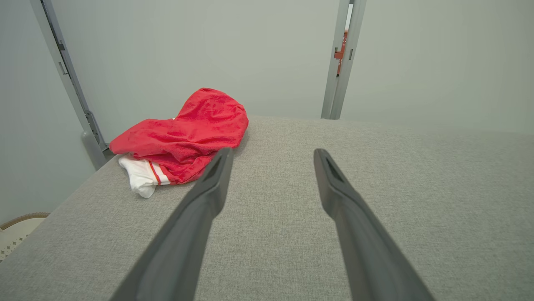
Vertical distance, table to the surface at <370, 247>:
15 centimeters
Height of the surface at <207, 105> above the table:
5 centimeters
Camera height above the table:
21 centimeters
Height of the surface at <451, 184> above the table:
0 centimeters
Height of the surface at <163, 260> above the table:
15 centimeters
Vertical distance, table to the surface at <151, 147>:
4 centimeters
